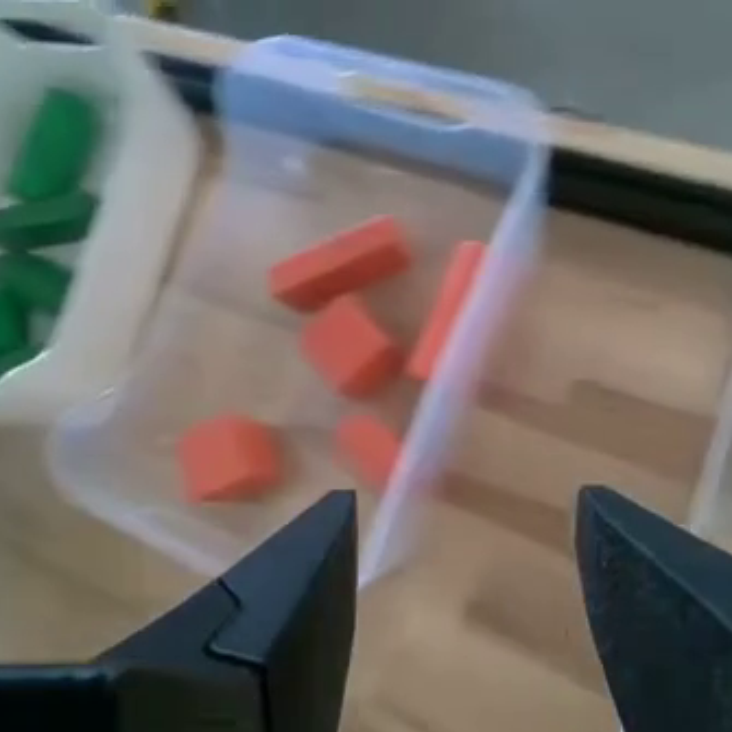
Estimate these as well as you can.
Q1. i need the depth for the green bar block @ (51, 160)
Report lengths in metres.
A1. Approximately 0.389 metres

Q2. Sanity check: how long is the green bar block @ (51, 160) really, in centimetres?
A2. Approximately 6.5 centimetres

